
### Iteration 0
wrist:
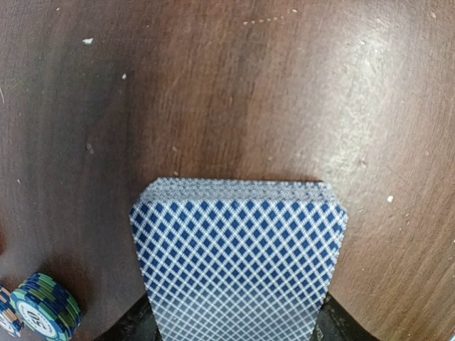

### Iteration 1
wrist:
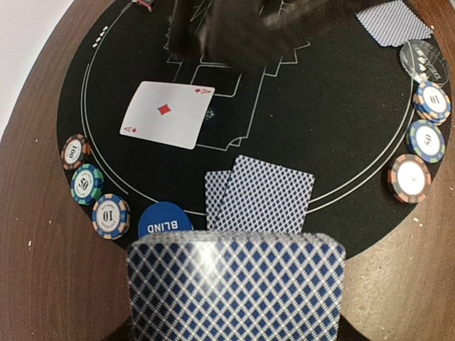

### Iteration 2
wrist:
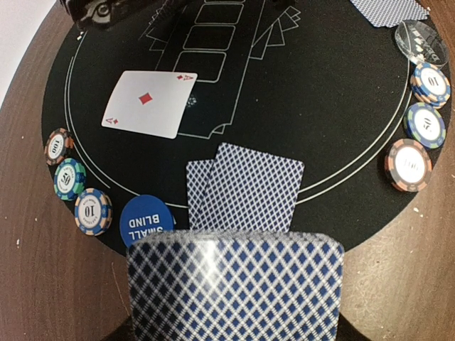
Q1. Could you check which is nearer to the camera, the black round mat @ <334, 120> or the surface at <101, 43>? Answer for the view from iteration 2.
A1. black round mat @ <334, 120>

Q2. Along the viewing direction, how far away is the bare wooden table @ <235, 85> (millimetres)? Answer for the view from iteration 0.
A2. 69

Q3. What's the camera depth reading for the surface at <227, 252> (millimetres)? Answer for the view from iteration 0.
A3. 66

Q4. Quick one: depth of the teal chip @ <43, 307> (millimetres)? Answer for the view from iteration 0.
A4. 79

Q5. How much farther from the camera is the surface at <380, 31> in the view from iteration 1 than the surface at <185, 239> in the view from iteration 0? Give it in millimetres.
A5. 128

